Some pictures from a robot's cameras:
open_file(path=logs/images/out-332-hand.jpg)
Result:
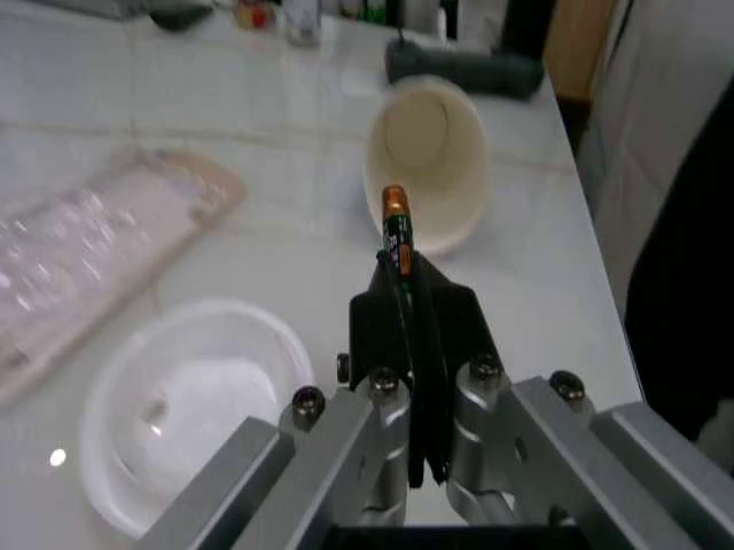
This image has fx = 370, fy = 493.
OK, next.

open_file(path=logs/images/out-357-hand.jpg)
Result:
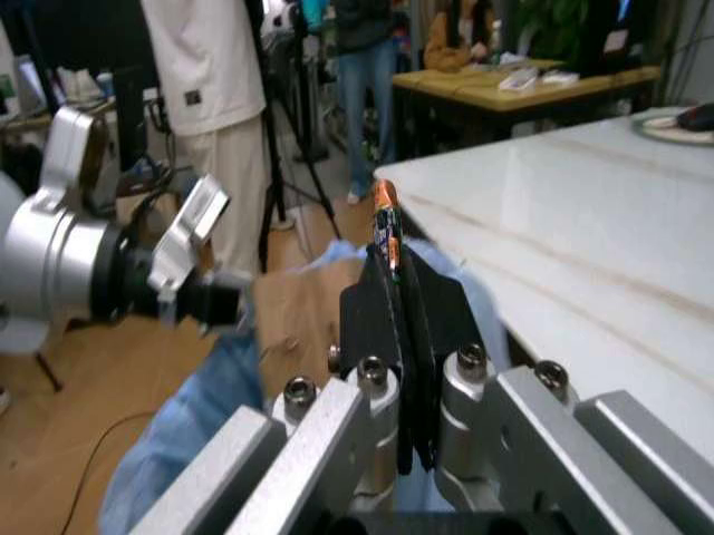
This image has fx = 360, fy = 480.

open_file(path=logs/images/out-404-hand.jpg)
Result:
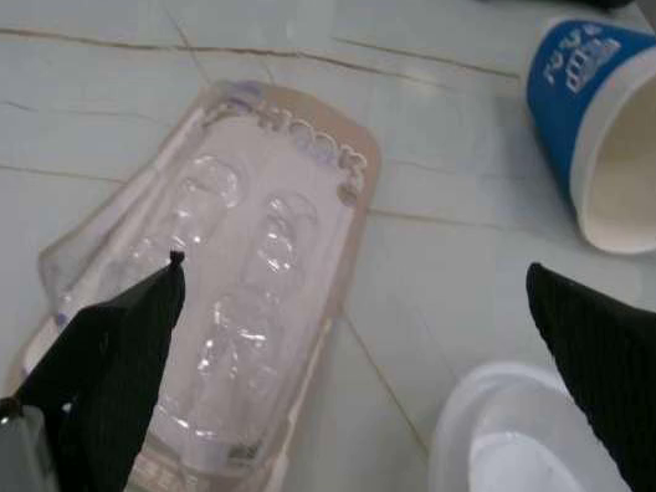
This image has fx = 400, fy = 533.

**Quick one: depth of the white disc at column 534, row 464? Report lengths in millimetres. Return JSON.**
{"estimate_mm": 174}

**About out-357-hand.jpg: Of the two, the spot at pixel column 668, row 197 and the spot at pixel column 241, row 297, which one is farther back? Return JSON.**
{"estimate": "spot at pixel column 668, row 197"}

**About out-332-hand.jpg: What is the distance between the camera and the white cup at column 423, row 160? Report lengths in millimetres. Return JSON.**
{"estimate_mm": 275}

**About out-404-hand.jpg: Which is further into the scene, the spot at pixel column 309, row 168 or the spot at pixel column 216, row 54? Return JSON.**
{"estimate": "spot at pixel column 216, row 54"}

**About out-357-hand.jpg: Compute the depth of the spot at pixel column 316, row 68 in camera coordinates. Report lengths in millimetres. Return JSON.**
{"estimate_mm": 3974}

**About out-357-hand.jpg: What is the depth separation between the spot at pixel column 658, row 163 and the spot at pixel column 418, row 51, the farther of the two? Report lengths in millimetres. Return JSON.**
{"estimate_mm": 2145}

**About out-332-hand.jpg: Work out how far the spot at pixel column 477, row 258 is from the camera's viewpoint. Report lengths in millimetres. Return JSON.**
{"estimate_mm": 298}

